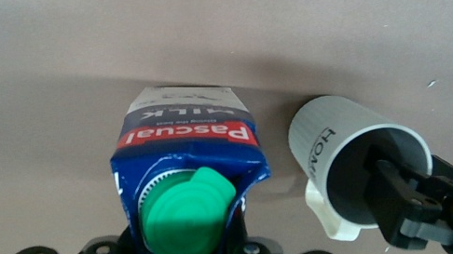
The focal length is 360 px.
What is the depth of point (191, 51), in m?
0.315
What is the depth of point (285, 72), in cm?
32.7
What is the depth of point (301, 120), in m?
0.317
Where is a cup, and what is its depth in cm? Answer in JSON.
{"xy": [333, 133], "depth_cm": 26.1}
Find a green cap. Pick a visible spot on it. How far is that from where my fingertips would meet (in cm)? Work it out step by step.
Where the fingertips would meet: at (189, 236), depth ~ 16.4 cm
Green cap: at (184, 212), depth ~ 12.1 cm
Forward = object depth - fingertip depth = 12.1 - 16.4 = -4.3 cm
Right of the fingertips ~ 0.1 cm
Down from the fingertips ~ -2.4 cm
Total distance = sqrt(forward**2 + right**2 + down**2) = sqrt((-4.3)**2 + 0.1**2 + (-2.4)**2) = 4.9 cm
